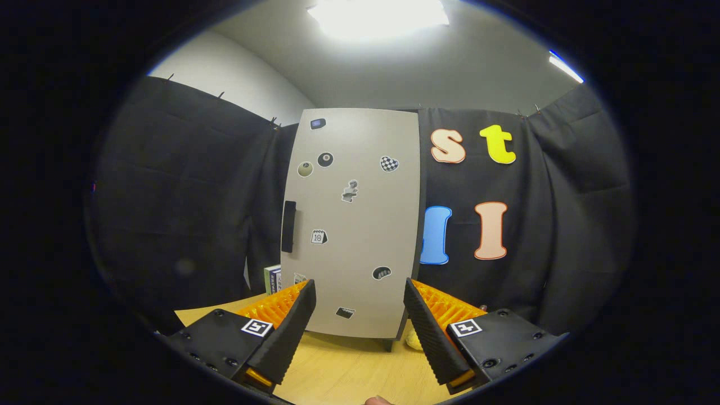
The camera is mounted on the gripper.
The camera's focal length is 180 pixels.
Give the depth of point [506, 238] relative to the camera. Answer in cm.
64.0 centimeters.
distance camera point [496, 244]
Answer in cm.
65.7 centimeters.
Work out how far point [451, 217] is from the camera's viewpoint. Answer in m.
0.753 meters.
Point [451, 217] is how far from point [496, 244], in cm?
26.5 centimeters.
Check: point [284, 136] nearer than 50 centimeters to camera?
No.
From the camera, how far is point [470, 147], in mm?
730 millimeters.
